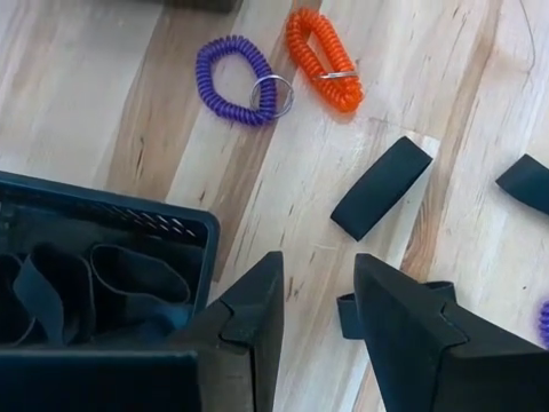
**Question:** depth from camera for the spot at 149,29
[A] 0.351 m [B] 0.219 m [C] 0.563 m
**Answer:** [B]

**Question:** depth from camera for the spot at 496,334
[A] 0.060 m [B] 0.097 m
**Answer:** [A]

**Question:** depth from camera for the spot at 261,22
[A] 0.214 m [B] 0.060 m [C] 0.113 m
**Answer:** [A]

